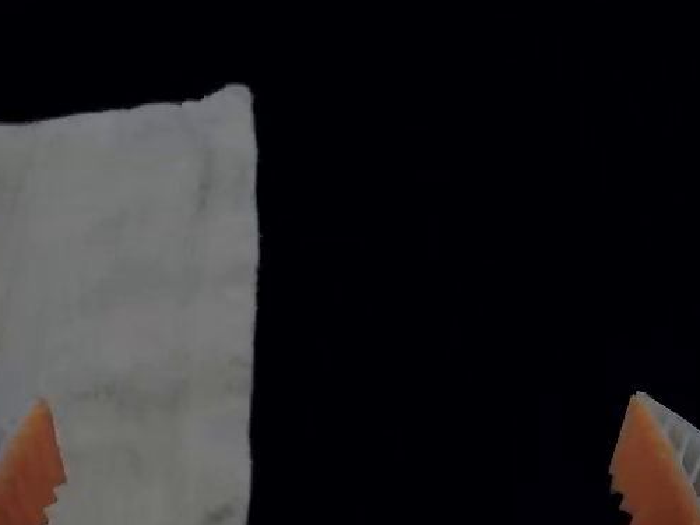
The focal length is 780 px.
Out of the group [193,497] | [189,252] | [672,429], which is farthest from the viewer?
[189,252]

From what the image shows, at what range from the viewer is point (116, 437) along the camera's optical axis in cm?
20.6

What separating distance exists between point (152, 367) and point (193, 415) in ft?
0.07

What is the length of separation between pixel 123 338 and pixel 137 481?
0.04 m

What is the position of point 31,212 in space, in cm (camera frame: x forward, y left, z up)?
(25.1, 11.1, 1.8)

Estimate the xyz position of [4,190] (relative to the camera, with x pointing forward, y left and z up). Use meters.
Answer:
(0.254, 0.124, 0.027)

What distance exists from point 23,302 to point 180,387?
0.217ft

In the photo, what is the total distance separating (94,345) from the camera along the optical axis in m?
0.22

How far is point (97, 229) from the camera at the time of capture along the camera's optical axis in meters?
0.24

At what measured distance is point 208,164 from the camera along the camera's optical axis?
25.5 cm

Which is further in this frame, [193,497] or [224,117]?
[224,117]

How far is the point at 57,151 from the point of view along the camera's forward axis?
26.5cm

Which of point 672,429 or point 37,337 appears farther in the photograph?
point 37,337

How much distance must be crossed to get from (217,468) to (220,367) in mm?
29

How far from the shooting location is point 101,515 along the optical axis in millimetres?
195

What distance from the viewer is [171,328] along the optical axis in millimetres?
224

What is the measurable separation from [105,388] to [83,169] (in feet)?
0.28

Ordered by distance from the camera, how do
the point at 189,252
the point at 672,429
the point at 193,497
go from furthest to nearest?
1. the point at 189,252
2. the point at 193,497
3. the point at 672,429

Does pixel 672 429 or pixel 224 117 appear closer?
pixel 672 429

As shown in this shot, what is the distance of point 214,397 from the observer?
209mm

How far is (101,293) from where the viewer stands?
0.23 m

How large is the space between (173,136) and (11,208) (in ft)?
0.21

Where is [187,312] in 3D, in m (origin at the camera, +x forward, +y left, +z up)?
(0.226, 0.048, -0.015)
